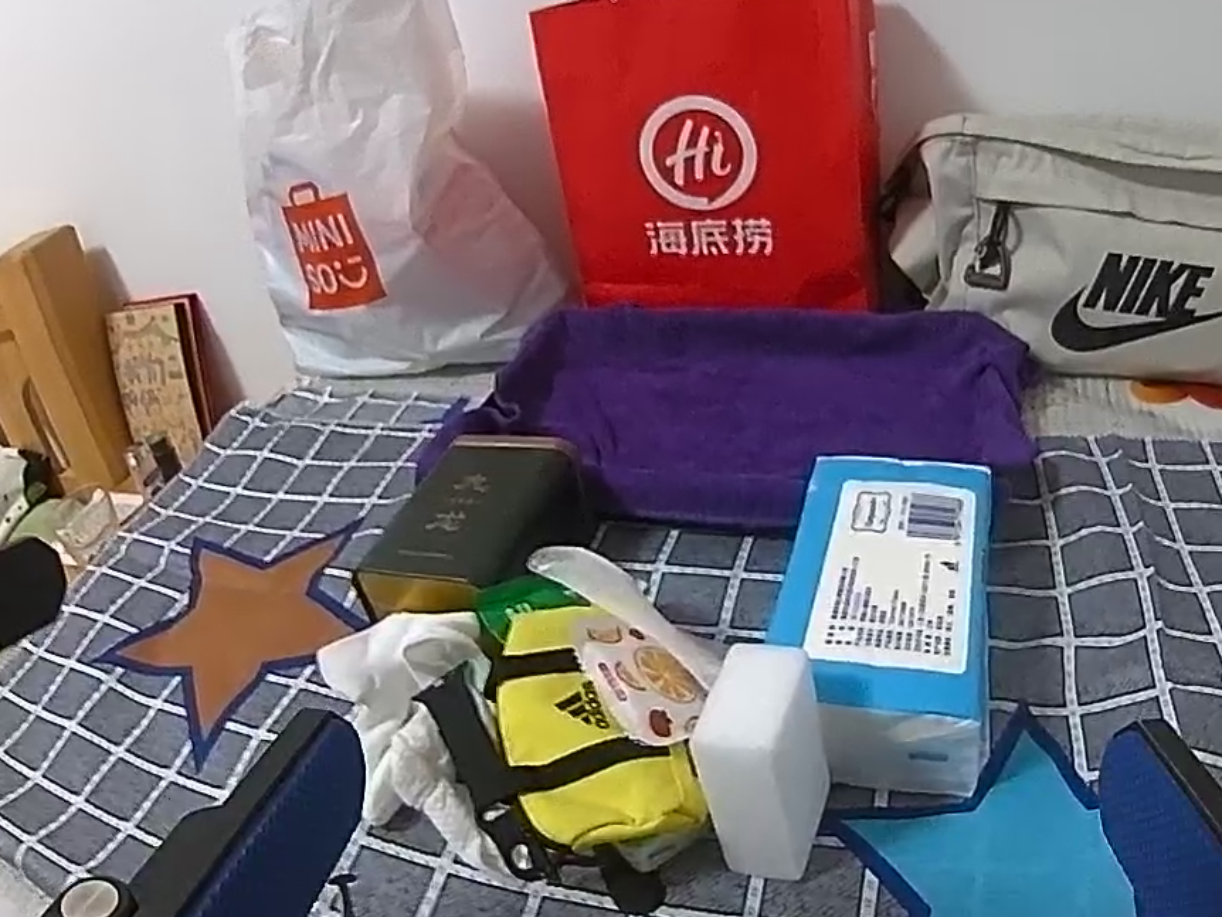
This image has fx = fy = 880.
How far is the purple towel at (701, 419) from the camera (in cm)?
55.4
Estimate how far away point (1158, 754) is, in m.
0.093
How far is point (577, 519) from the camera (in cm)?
47.6
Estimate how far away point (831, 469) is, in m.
0.433
